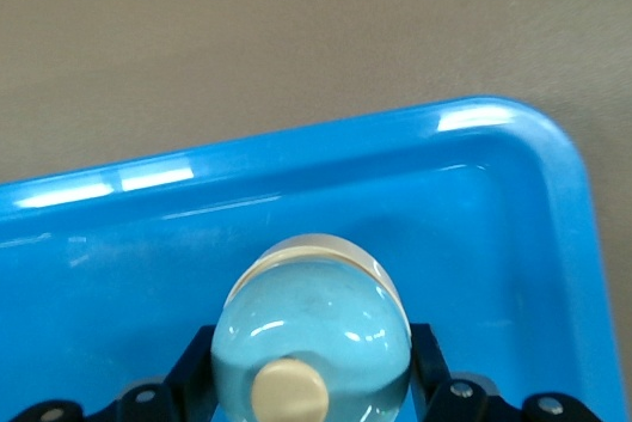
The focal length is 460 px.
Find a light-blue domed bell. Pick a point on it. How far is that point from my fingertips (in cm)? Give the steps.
Where the fingertips would meet: pixel (315, 343), depth ≈ 16.4 cm
Light-blue domed bell: pixel (312, 347), depth ≈ 11.7 cm
Ahead = object depth − fingertip depth = 11.7 − 16.4 = -4.7 cm
Right of the fingertips ≈ 0.2 cm
Down from the fingertips ≈ -1.6 cm
Distance = √(ahead² + right² + down²) = √((-4.7)² + 0.2² + (-1.6)²) = 5.0 cm
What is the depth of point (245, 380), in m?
0.119
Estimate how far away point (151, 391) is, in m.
0.112
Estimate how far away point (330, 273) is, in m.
0.130
